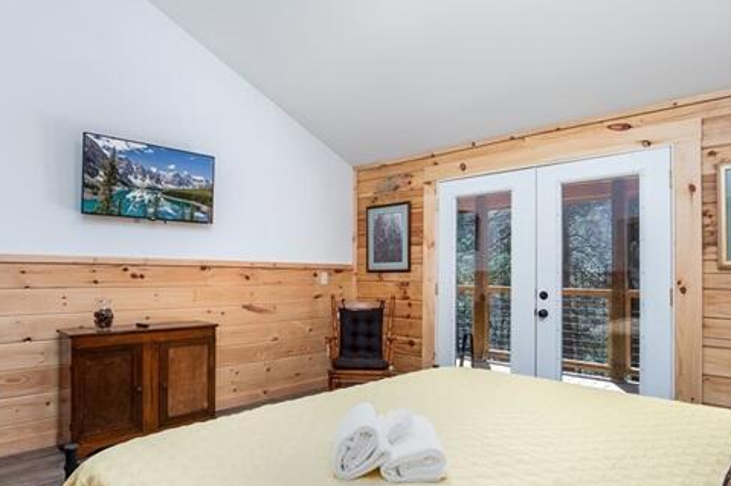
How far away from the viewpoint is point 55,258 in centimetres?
309

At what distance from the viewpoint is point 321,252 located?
4741 millimetres

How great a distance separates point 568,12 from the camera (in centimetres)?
278

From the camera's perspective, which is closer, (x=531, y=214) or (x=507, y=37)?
(x=507, y=37)

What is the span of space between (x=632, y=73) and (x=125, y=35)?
3.44 meters

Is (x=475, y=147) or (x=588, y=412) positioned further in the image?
(x=475, y=147)

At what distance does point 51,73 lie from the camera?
3.15 meters

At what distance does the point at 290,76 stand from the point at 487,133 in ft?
5.51

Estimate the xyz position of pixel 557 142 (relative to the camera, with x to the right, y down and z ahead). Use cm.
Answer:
(143, -74, 361)

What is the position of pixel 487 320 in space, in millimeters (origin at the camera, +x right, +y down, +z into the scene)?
(1015, 652, 3942)

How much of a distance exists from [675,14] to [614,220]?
1263 millimetres

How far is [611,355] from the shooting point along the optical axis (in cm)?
327

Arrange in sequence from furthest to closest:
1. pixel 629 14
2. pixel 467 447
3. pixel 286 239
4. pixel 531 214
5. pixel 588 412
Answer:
1. pixel 286 239
2. pixel 531 214
3. pixel 629 14
4. pixel 588 412
5. pixel 467 447

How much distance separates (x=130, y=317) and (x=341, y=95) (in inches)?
94.8

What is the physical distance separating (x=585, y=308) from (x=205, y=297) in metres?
2.89

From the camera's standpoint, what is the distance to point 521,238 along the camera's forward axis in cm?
373

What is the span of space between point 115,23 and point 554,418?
12.2 feet

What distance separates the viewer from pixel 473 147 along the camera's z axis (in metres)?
4.14

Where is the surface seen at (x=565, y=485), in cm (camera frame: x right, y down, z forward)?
(52, 63, 120)

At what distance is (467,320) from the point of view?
13.3ft

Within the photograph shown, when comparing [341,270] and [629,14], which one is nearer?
[629,14]

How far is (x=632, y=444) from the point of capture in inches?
59.2

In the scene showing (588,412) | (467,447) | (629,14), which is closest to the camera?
(467,447)
